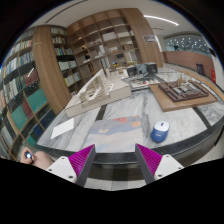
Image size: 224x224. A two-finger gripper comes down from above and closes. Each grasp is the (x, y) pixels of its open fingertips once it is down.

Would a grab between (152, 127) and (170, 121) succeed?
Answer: No

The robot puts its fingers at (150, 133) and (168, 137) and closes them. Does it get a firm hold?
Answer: Yes

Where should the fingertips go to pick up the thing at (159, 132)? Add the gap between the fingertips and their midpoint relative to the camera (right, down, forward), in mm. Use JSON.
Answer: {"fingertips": [[150, 130], [169, 136]], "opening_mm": 85, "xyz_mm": [183, 83, 292]}

